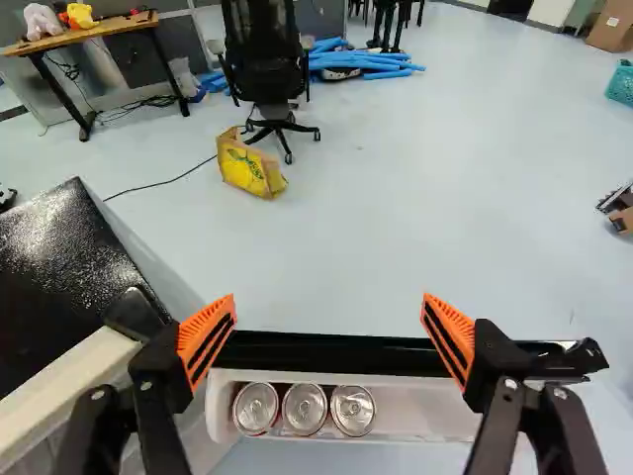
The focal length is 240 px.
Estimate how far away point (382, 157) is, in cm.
180.8
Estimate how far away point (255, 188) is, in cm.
151.4
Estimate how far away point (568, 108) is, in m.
2.30
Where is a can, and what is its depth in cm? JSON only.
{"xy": [352, 405], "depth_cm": 27.3}
